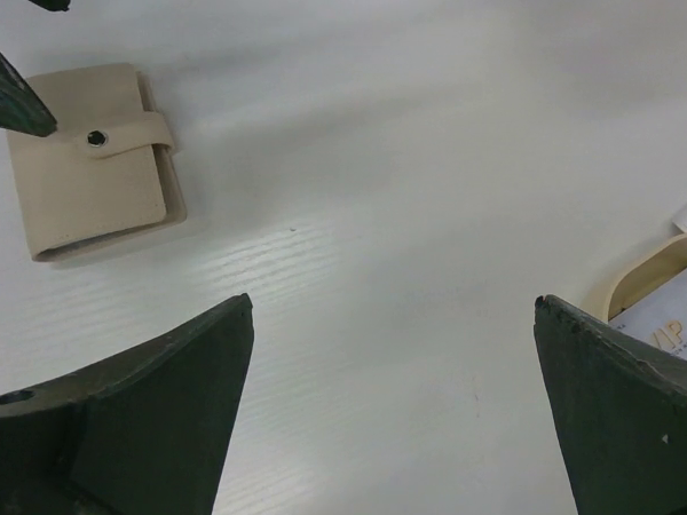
(1) Check the distance from my fingertips to the tan card holder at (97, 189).
Solution: 19.8 cm.
